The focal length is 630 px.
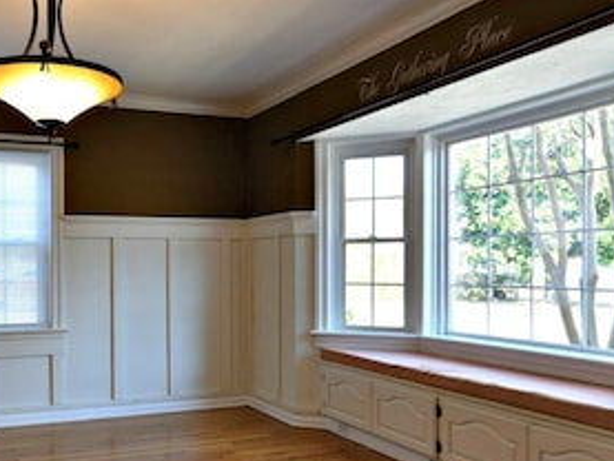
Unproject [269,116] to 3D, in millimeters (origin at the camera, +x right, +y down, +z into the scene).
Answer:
(-354, -936, 5363)

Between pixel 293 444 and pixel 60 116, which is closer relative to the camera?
pixel 60 116

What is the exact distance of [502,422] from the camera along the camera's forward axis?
3400mm

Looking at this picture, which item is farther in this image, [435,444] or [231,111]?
[231,111]

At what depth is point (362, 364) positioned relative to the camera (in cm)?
436

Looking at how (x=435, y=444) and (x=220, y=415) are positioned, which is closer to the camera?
(x=435, y=444)

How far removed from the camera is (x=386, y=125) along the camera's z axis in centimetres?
446

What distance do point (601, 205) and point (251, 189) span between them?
2.75 m

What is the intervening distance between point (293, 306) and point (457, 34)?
225 cm

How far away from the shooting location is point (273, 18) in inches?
148

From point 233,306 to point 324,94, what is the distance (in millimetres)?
1956

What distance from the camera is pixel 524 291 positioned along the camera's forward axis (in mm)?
4058

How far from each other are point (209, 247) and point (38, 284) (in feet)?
4.86

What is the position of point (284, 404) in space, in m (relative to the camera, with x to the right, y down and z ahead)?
(-0.20, 1.38, 4.97)

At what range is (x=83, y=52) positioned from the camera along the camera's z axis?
397cm

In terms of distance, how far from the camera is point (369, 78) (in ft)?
13.9

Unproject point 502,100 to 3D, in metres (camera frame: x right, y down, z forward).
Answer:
(1.07, -0.73, 4.00)

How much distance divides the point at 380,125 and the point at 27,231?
8.86 ft

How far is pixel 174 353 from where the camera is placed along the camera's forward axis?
203 inches

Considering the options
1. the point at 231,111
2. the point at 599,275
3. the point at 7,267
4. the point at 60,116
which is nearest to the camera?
the point at 60,116

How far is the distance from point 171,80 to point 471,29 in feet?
7.33

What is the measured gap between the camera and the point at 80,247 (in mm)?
4803

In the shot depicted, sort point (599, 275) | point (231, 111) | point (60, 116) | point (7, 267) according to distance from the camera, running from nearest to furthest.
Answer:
point (60, 116), point (599, 275), point (7, 267), point (231, 111)
